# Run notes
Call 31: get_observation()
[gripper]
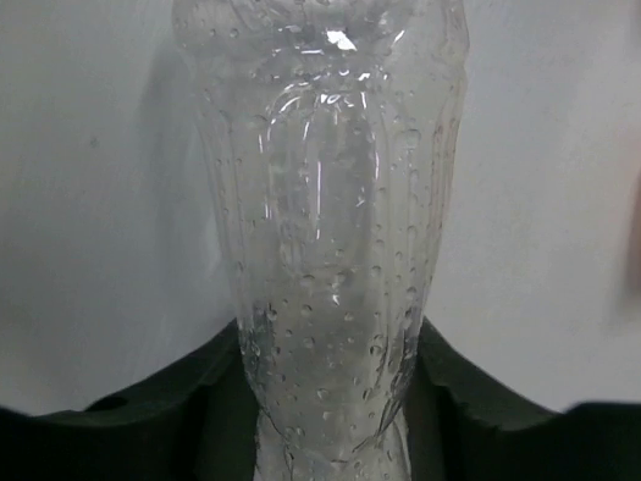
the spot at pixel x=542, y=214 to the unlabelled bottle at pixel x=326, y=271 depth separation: 6.4 centimetres
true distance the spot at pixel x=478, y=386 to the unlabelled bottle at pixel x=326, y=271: 4.1 centimetres
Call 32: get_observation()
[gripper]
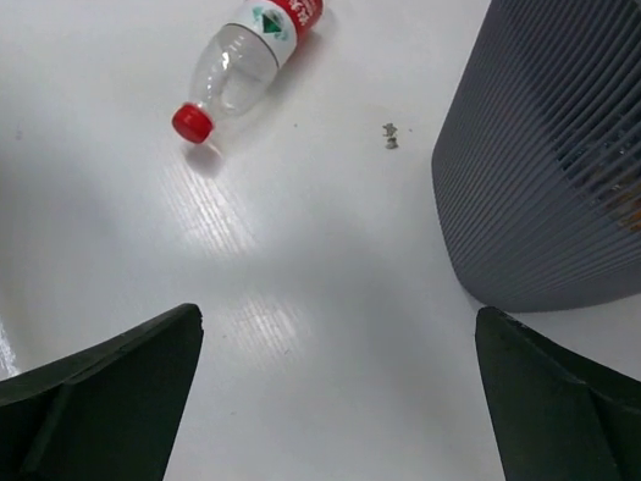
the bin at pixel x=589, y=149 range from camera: 21.5 centimetres
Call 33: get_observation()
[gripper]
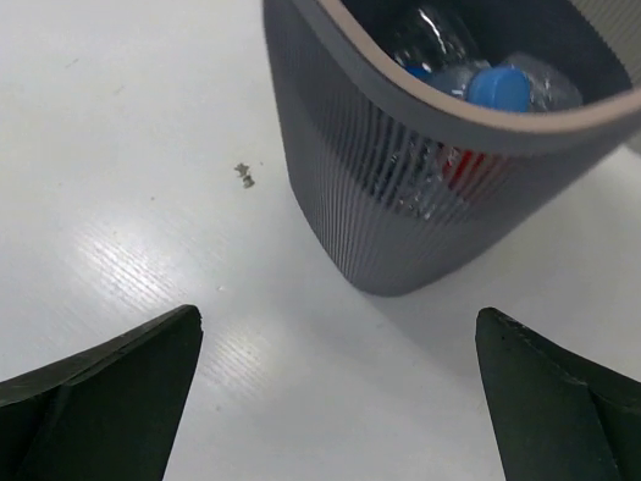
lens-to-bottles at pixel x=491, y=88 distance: 25.6 centimetres
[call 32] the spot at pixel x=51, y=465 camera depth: 8.0 centimetres
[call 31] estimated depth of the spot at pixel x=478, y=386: 8.2 centimetres
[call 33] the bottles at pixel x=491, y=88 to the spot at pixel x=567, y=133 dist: 8.8 centimetres
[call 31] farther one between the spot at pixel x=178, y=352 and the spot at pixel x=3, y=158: the spot at pixel x=178, y=352
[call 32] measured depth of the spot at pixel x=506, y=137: 28.4 centimetres
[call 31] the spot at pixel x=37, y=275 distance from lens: 14.3 centimetres
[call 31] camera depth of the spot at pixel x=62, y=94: 13.1 centimetres
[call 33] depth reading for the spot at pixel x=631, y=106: 17.9 centimetres
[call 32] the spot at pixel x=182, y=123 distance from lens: 40.9 centimetres
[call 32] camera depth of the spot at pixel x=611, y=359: 40.2 centimetres
